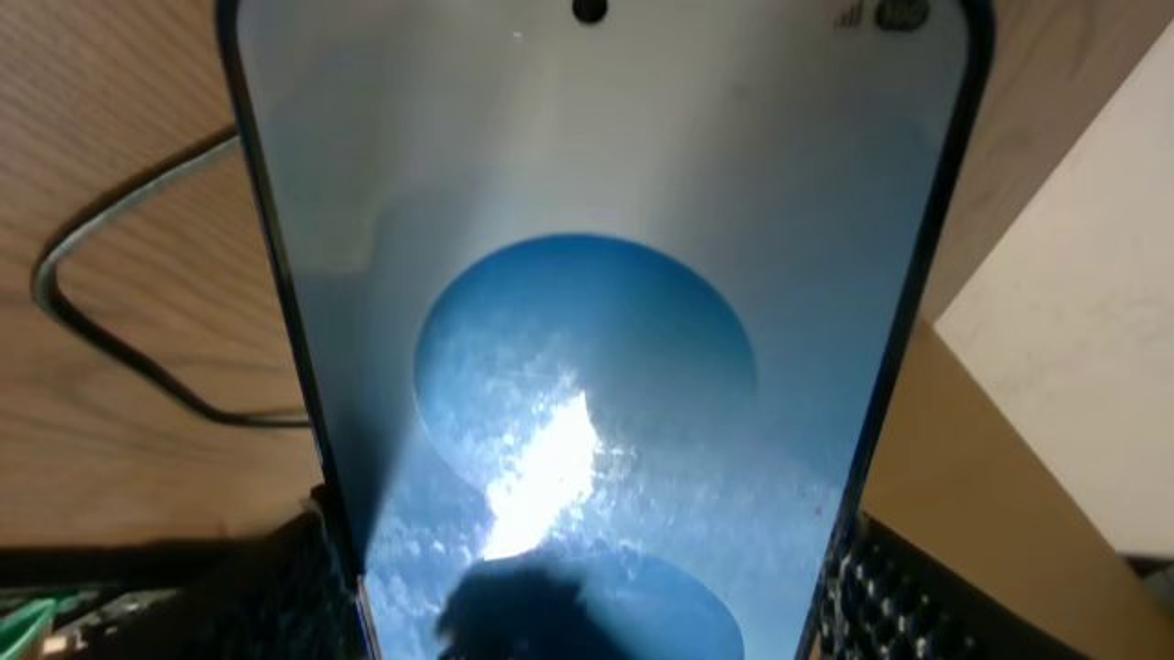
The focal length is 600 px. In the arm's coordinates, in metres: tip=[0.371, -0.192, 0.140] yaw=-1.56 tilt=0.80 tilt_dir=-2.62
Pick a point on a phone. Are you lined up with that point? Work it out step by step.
Phone: pixel (606, 193)
Spot straight below the gripper: (586, 541)
Error right in the picture ≈ 0.017 m
Error up in the picture ≈ 0.046 m
Picture right, in the arm's axes = (cos(yaw), sin(yaw)) = (cos(-1.56), sin(-1.56)) = (0.011, -1.000)
Picture up, in the arm's axes = (-sin(yaw), cos(yaw)) = (1.000, 0.011)
Move = error right × picture right + error up × picture up = 0.017 × (0.011, -1.000) + 0.046 × (1.000, 0.011) = (0.046, -0.016) m
Target = tip + move = (0.371, -0.192) + (0.046, -0.016) = (0.417, -0.208) m
Length of the move = √(0.046² + (-0.016)²) = 0.049 m
Lined up (within 0.02 m)? 0.049 ≥ 0.02, so no
